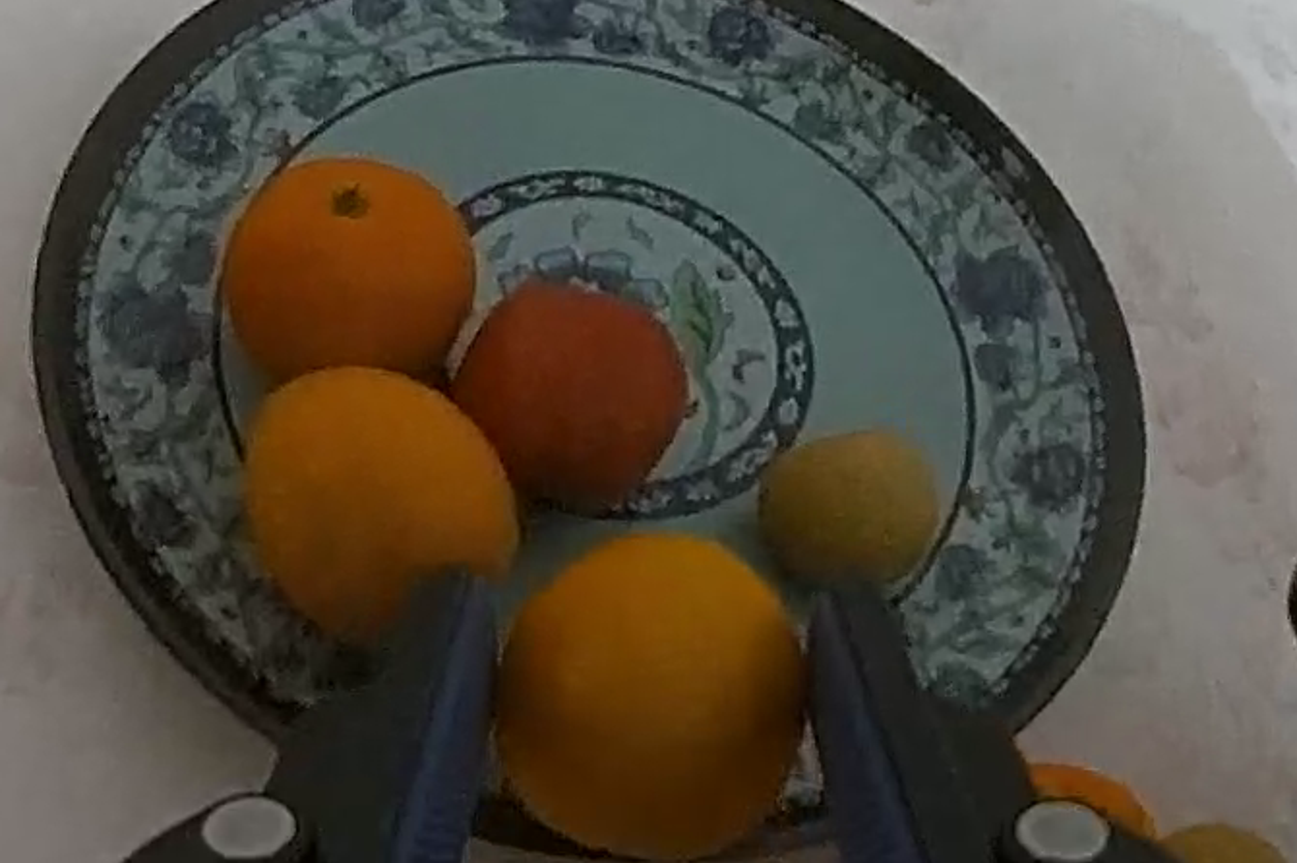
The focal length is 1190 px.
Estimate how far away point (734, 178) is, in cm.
21.7
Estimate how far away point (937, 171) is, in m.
0.223
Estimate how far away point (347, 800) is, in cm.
8.2
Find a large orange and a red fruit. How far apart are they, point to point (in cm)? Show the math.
Large orange: at (351, 258), depth ≈ 15.3 cm
Red fruit: at (575, 387), depth ≈ 15.2 cm
Offset across the image ≈ 3.4 cm
Depth offset = 15.3 - 15.2 = 0.1 cm
Straight-line distance = √(offset across the image² + depth offset²) = √(3.4² + 0.1²) = 3.4 cm
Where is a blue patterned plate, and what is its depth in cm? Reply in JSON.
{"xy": [651, 119], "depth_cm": 22.2}
